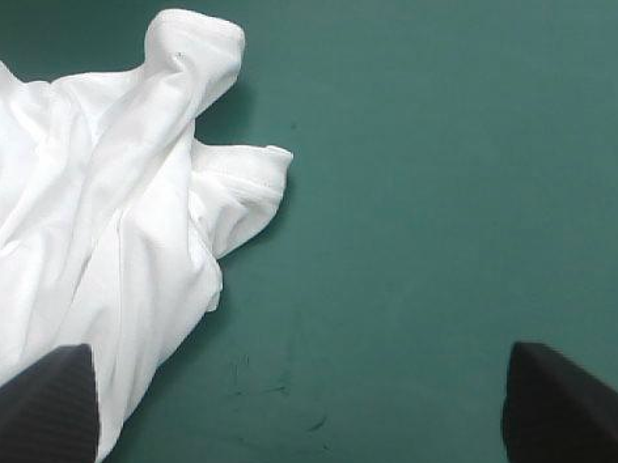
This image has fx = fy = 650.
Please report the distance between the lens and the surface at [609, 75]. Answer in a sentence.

Relative to the camera, the surface at [609, 75] sits at a depth of 36.5cm.

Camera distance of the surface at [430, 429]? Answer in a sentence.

The image puts the surface at [430, 429] at a depth of 29.5cm.

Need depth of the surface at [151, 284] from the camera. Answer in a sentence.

As far as I can tell, the surface at [151, 284] is 28.3cm from the camera.

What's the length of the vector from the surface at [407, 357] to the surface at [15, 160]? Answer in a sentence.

The actual distance between the surface at [407, 357] and the surface at [15, 160] is close to 22.4cm.

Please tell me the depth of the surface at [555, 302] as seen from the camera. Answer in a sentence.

The camera sees the surface at [555, 302] at a depth of 31.6cm.

